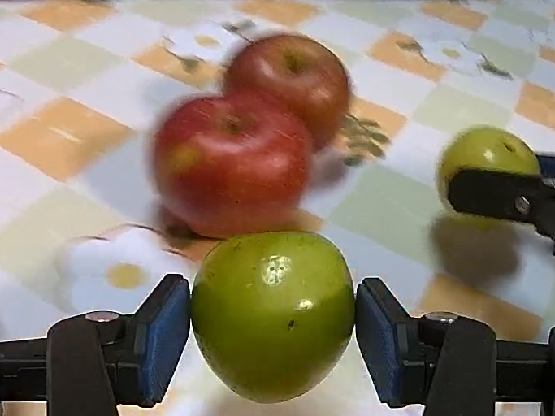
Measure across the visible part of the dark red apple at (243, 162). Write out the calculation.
Physical size ≈ 6.2 cm
Endpoints: (154, 176), (310, 152)
Size in pixels = √((310 - 154)² + (176 - 152)²) = 158 px
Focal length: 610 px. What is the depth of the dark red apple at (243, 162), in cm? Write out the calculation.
Distance from the camera = focal length · physical size / size in pixels = 610 · 6.2 / 158 = 23.9 cm
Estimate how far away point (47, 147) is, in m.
0.293
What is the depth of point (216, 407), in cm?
19.7
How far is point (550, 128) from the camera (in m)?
0.370
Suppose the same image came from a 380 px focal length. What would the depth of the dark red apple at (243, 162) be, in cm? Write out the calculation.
Distance from the camera = focal length · physical size / size in pixels = 380 · 6.2 / 158 = 14.9 cm
